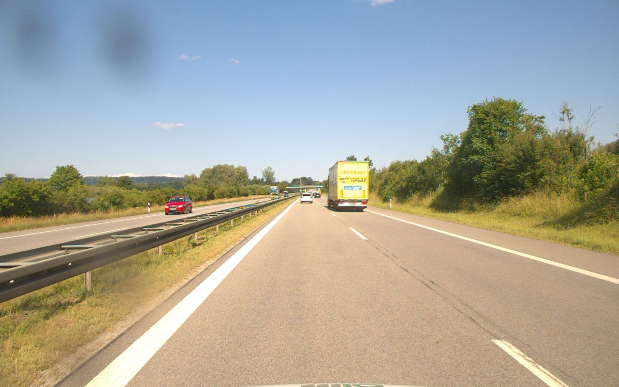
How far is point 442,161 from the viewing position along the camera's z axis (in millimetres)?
50031

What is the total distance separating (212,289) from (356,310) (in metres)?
2.55

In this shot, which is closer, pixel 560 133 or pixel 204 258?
pixel 204 258

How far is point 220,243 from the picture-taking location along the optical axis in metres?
15.1

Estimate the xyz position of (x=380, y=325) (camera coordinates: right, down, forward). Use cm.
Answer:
(77, 150, 604)

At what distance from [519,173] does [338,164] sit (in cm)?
1499

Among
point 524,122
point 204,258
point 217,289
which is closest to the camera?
point 217,289

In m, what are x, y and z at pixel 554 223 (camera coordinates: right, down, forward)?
(10.92, 1.45, 23.67)

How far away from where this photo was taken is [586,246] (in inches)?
614

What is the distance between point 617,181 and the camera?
2195 cm

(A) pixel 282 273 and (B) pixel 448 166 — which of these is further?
(B) pixel 448 166

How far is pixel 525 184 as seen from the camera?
31670mm

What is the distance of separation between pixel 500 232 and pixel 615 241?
5770 mm

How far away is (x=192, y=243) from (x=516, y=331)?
1027 cm

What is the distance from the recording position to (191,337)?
5473 mm

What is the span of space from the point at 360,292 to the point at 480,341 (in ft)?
9.01

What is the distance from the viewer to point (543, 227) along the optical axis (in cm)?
2317

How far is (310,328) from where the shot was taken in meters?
5.86

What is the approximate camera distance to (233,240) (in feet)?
52.9

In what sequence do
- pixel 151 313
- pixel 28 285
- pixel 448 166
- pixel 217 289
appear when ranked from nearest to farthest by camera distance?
1. pixel 28 285
2. pixel 151 313
3. pixel 217 289
4. pixel 448 166

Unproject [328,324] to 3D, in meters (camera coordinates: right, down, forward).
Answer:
(0.16, 1.47, 6.01)

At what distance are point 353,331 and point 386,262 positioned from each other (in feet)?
19.1

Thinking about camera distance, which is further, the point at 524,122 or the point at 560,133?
the point at 524,122
